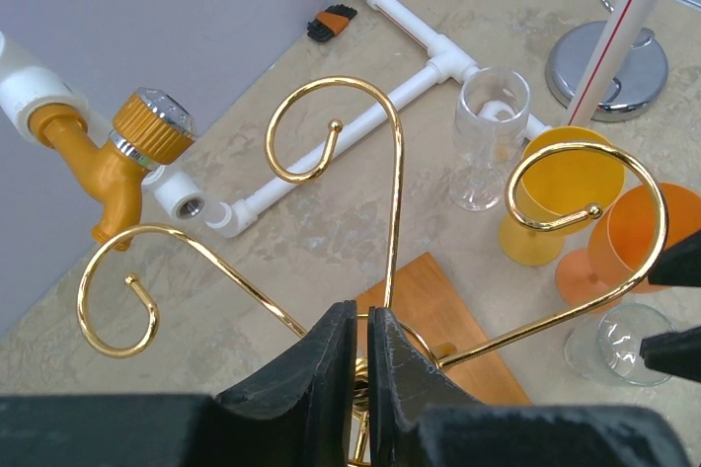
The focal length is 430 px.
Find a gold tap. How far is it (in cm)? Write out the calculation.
Pixel: (152, 135)
Edges: (73, 174), (184, 110)
Size in the image = √((184 − 73)² + (174 − 110)²) = 128 px
Actual size ≈ 7.3 cm
Distance = focal length × actual size ÷ size in the image = 430 × 7.3 ÷ 128 = 24.5 cm
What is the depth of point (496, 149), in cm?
39.2
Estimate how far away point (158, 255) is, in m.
0.545
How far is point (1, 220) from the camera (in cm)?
45.6
